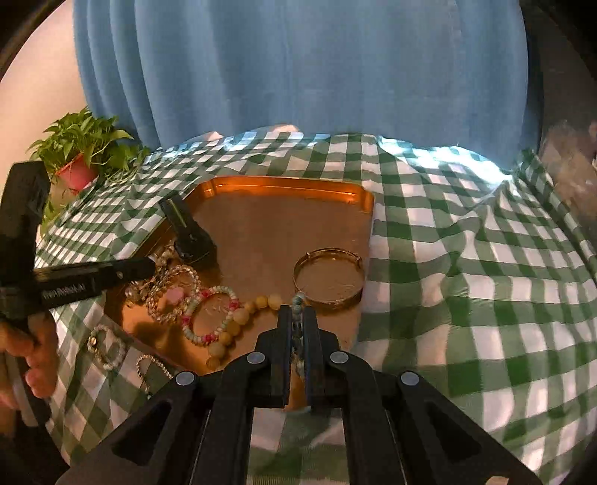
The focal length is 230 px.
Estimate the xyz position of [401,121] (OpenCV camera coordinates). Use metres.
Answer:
(0.183, -0.232, 0.325)

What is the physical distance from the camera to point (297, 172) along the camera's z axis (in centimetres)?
33.9

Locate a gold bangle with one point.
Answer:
(328,280)

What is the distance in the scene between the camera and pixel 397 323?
148mm

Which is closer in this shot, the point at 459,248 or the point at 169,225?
the point at 459,248

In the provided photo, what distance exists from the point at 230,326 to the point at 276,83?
1.568 feet

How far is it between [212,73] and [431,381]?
614 millimetres

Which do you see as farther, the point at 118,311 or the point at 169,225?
the point at 169,225

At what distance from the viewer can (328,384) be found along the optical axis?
6.9 cm

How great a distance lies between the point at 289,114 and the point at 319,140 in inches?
4.63

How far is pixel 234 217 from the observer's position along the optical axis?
0.897ft

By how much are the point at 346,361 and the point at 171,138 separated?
664 millimetres

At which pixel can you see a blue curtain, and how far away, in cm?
(299,75), 32.5 cm

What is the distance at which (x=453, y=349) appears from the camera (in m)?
0.127

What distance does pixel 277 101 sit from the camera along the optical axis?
428 mm

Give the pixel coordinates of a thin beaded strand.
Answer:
(299, 302)

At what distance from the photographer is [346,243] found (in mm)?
221

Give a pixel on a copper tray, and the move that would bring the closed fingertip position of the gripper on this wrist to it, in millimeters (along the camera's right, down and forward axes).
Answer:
(291,187), offset (-9, -124, 165)

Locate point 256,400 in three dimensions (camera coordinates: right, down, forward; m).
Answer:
(-0.014, 0.049, 0.065)

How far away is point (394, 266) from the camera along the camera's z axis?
19.2 cm

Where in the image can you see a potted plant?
[80,153]

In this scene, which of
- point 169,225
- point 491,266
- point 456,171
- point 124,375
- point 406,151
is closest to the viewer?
point 124,375
